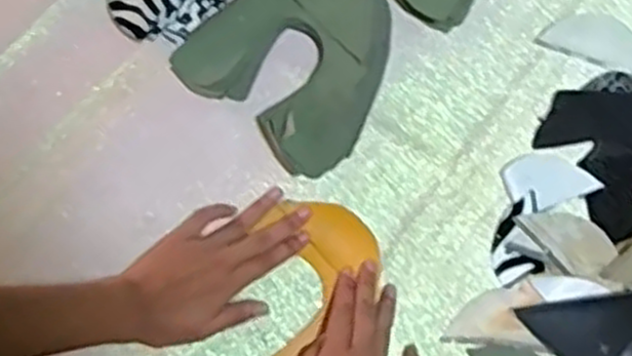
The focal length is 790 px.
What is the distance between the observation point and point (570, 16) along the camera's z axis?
722mm

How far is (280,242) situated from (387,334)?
0.112 meters

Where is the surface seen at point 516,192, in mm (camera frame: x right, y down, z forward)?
(174, 11, 693)

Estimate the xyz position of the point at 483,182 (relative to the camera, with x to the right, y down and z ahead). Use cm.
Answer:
(14.7, 0.2, 69.7)

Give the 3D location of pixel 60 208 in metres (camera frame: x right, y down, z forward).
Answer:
(-0.212, 0.024, 0.673)

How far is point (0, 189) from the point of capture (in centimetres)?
67.2

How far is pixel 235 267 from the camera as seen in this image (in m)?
0.647

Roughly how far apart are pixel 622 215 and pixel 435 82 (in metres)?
0.196

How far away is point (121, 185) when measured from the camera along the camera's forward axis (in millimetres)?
679

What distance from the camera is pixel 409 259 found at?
0.680 m

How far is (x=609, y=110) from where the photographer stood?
27.82 inches

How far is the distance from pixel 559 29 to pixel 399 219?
23.2 cm

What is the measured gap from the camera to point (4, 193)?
2.201 feet

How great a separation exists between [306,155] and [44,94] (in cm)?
23.2

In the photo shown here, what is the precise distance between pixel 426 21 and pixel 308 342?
0.969 feet

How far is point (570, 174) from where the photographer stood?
0.697 m

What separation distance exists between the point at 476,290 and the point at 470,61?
201mm

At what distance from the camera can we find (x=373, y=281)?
0.666 meters
